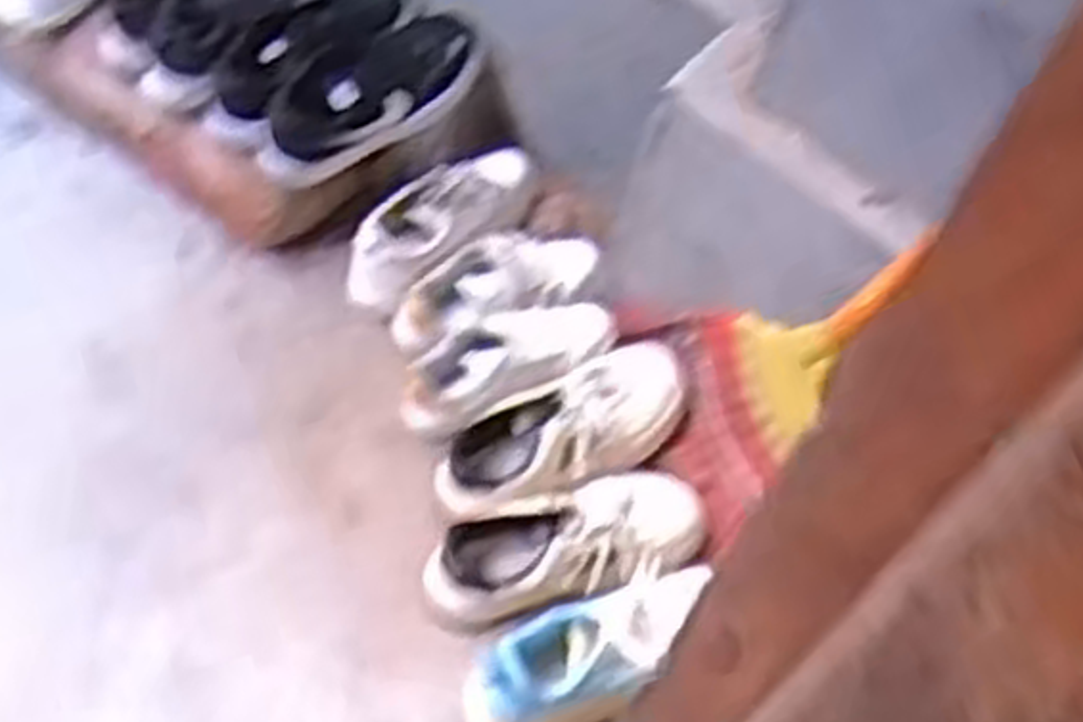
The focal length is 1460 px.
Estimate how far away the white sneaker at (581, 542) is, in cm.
132.8
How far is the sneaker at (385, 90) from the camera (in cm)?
148.2
